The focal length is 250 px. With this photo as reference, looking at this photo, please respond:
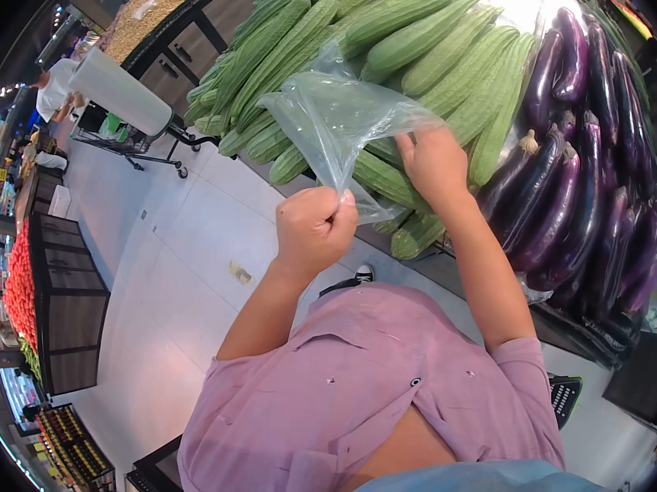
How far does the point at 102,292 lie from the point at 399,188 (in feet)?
9.14

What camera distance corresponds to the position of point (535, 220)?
0.34 metres

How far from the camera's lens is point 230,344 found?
1.027 feet

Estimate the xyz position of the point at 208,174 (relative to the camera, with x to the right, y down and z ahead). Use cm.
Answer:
(-86.0, -51.2, 161.9)

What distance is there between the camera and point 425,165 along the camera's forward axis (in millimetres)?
280

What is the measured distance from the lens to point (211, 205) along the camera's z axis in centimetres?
156.7

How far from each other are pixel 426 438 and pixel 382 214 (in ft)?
0.88

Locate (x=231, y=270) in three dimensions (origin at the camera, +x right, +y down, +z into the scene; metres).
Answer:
(-0.600, 0.151, 1.481)

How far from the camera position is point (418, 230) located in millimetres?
399

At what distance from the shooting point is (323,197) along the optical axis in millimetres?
239

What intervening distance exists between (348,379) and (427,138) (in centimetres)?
28.3

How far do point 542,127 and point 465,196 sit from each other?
10.24 inches

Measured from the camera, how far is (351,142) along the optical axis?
235 mm

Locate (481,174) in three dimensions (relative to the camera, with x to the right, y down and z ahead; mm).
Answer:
(237, -112, 330)

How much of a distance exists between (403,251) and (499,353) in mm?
224

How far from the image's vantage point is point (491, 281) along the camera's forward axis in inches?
10.54

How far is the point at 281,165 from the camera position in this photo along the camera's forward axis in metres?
0.46
